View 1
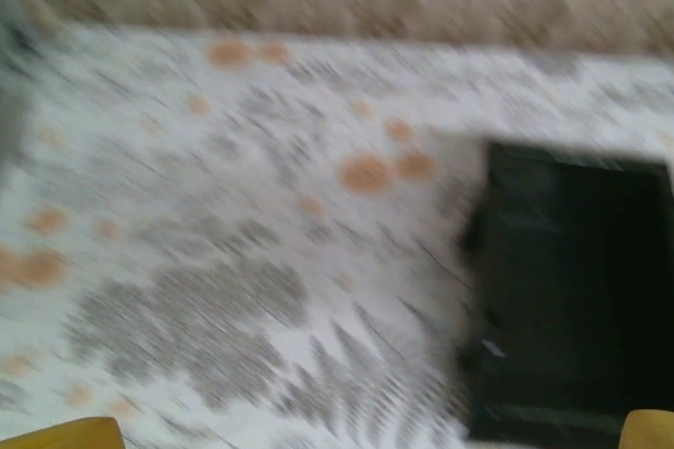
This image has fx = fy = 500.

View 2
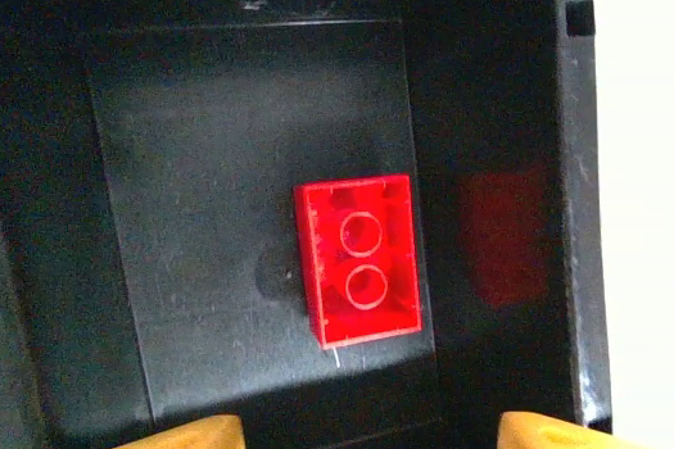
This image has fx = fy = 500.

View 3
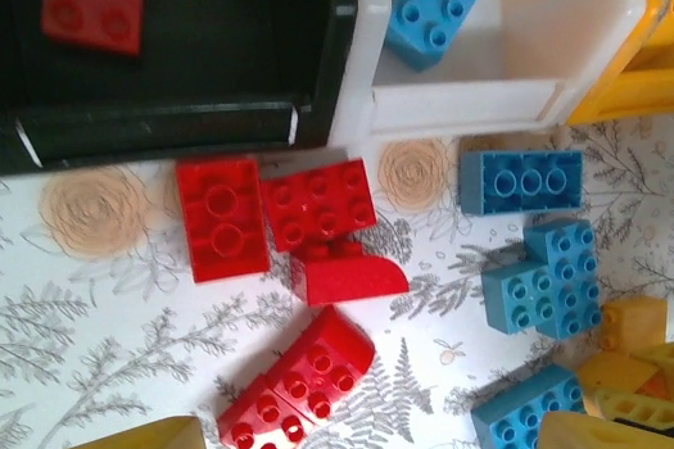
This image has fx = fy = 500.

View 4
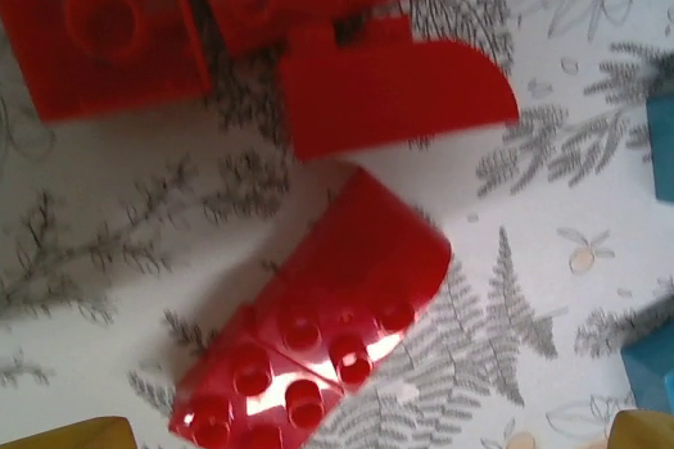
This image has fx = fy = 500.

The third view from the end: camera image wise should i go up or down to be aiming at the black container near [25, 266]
up
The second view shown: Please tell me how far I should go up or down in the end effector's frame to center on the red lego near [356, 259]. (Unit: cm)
up: 0.5 centimetres
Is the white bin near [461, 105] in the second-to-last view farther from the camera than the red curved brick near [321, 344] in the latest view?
yes
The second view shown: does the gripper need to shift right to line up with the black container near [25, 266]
no
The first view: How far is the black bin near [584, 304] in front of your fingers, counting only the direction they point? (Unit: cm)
approx. 22.8 centimetres
